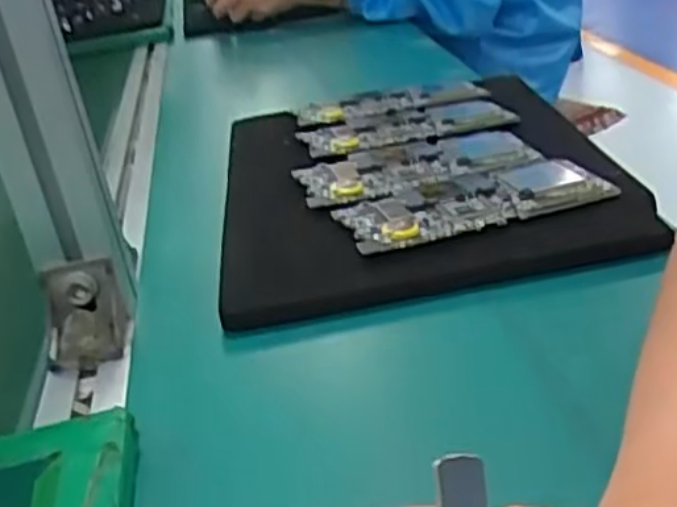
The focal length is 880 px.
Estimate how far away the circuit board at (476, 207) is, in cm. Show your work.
Edge pixels: (353, 234), (595, 174)
Real size ≈ 15.1 cm
Size in pixels = √((595 - 353)² + (234 - 174)²) = 249 px
Distance = focal length · real size / size in pixels = 880 · 15.1 / 249 = 53.4 cm
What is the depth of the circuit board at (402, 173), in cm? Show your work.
Edge pixels: (304, 191), (530, 146)
Real size ≈ 15.7 cm
Size in pixels = √((530 - 304)² + (191 - 146)²) = 230 px
Distance = focal length · real size / size in pixels = 880 · 15.7 / 230 = 60.1 cm
